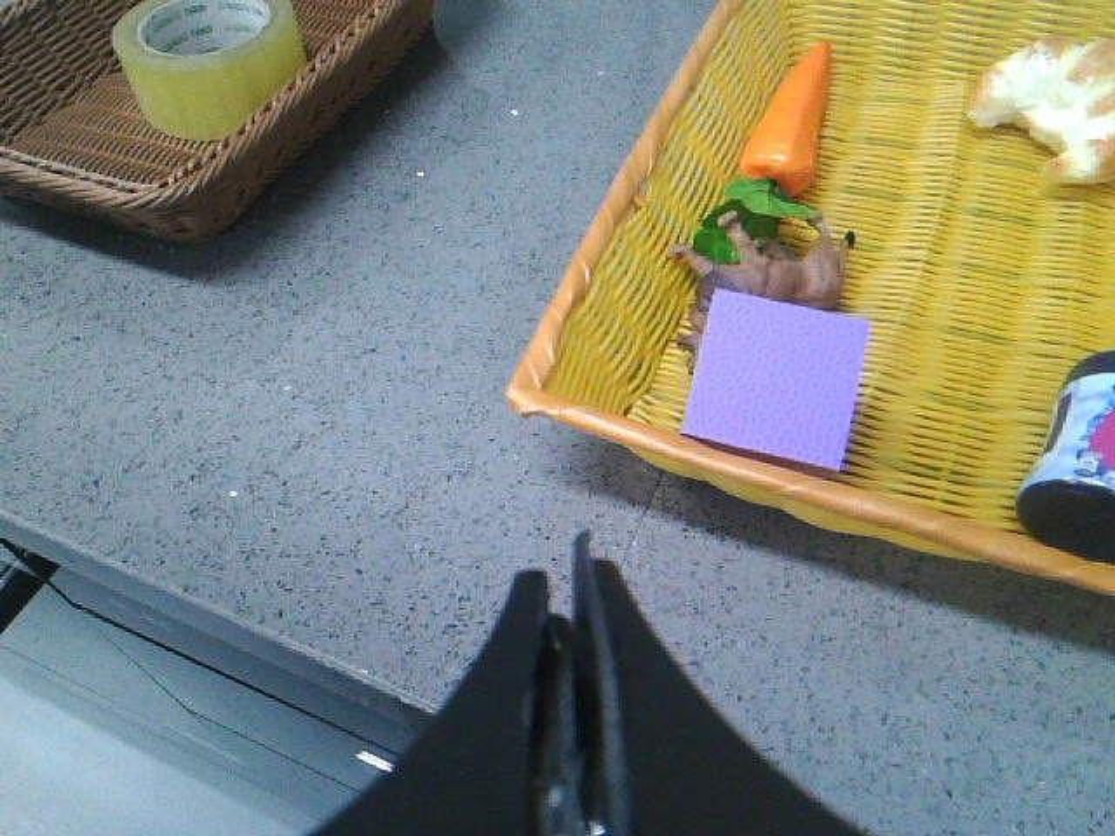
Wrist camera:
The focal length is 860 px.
Width of the purple block at column 779, row 366 please. Give it in cm. A rough figure will do. 6 cm
Could you tell me how far apart the purple block at column 779, row 366 and the brown wicker basket at column 79, row 148 really are (cm)? A rough figure will do. 47 cm
What's the range from the camera to the yellow wicker basket at column 981, row 274 (cm)? A rough figure will do. 45 cm
